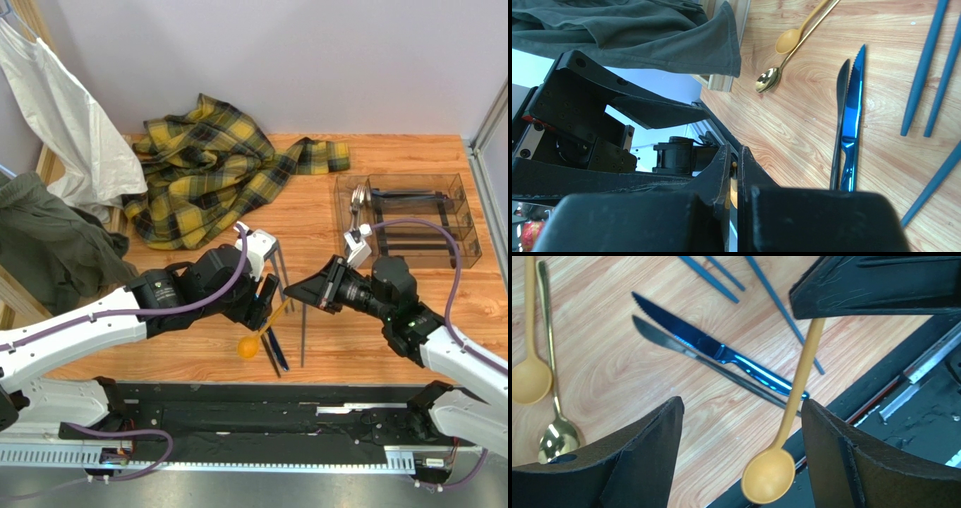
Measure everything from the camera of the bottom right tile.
1. Gripper pointing at the dark knife at [674, 343] with under 5 cm of offset from its axis? Answer yes or no.
No
2. Is the gripper going to be short of the dark knife at [674, 343] even after moving 8 cm in the direction it points? Answer yes or no.
Yes
3. how far left or right do the fingers have to go to be in line with the gold spoon at [557, 434]
(in cm) Round it. Count right as positive.
-18
